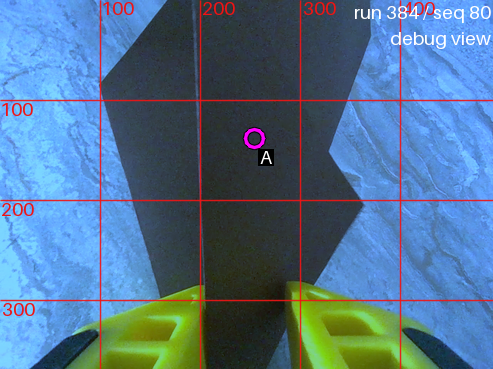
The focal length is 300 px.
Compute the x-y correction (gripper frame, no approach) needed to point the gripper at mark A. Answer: Aiming the tool tip at mark A without moving forward requires 0.001 m right and 0.051 m up.
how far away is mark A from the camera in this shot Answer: Looking through the camera, mark A is about 0.074 m away.
